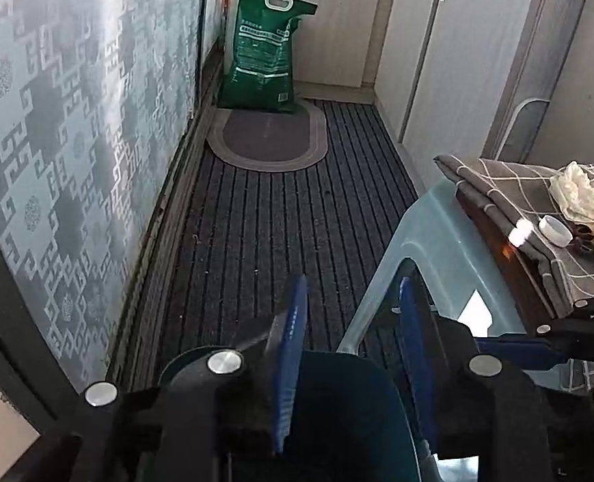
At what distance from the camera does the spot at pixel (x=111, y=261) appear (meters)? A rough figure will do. Its depth is about 0.52 meters.
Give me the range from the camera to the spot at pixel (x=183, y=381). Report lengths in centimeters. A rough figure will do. It's roughly 8 centimeters from the lens.
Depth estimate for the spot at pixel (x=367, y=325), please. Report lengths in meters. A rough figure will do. That's 0.51 meters.
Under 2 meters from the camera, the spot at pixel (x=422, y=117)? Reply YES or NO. YES
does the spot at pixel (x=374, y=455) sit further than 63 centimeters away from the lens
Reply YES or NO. NO
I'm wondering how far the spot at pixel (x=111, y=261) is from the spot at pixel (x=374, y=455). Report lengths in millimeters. 397 millimeters or so.
